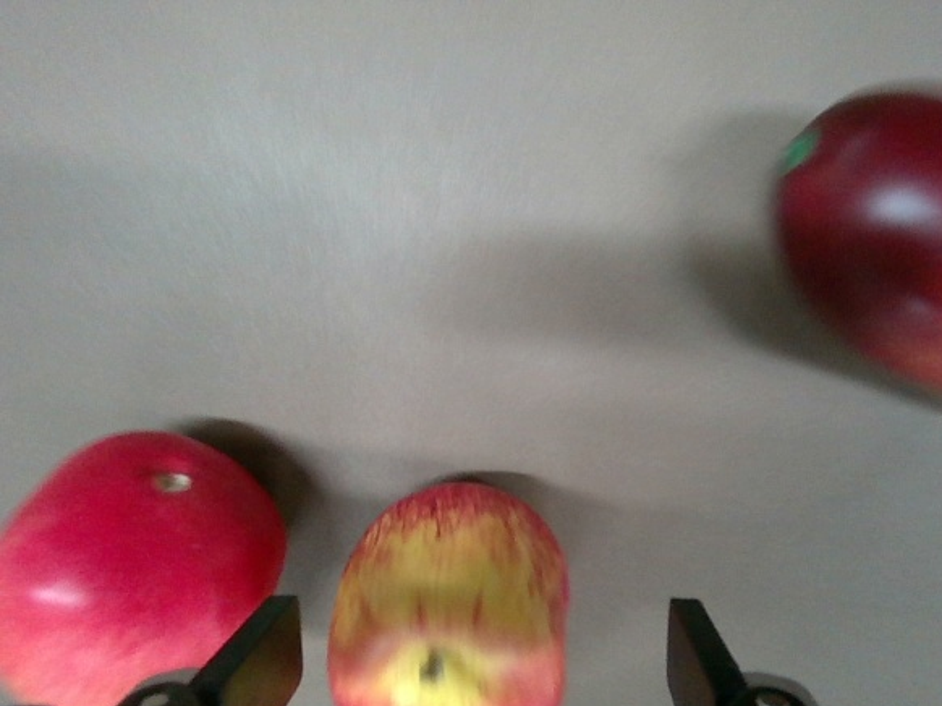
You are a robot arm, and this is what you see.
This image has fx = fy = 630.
In the photo, the mango-like fruit is found to the right of the gripper.
The left/right gap between the gripper fingers and the apple measures 8 mm to the left.
The up/down offset of the apple from the tool axis, in the gripper's frame, is 8 mm up.
The scene depth at the apple is 152 mm.
The depth of the mango-like fruit is 135 mm.
